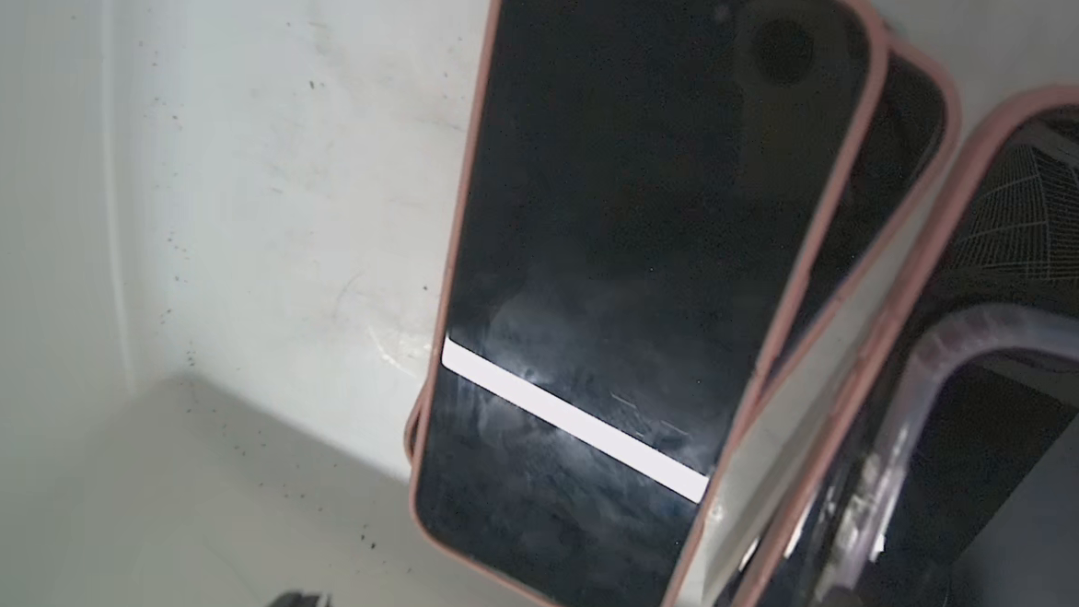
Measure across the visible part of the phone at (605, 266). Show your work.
Physical size ≈ 7.2 cm
Opposite edges: (458, 213), (787, 331)
Size in the image = √((787 - 458)² + (331 - 213)²) = 350 px
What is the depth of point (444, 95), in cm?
16.4
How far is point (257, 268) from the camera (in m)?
0.197
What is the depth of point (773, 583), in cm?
14.2
